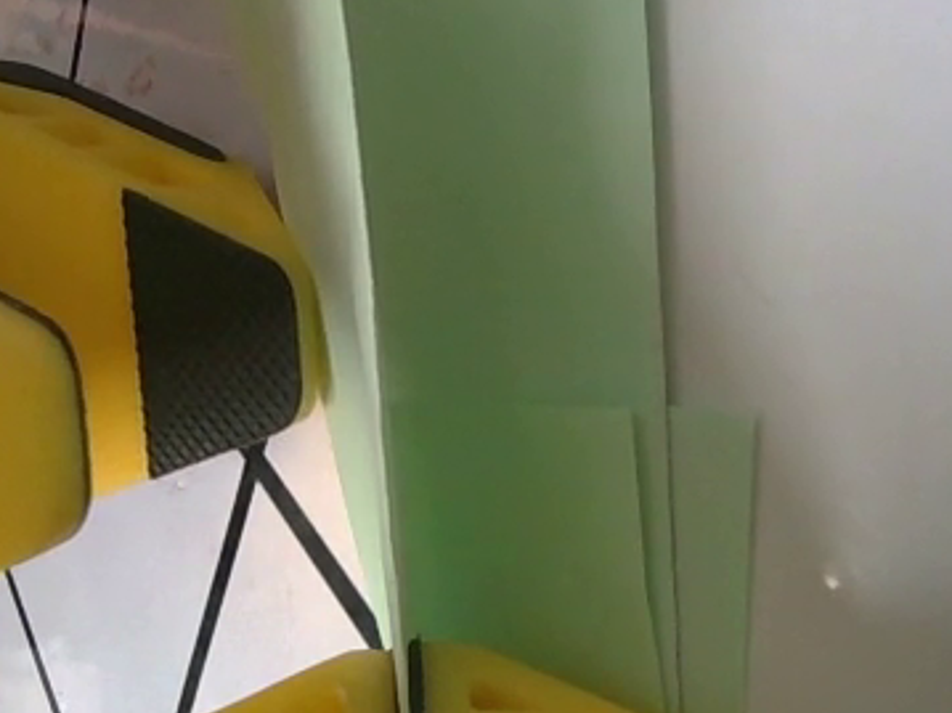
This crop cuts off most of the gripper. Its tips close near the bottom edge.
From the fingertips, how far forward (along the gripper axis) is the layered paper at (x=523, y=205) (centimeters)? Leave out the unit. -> 2.1
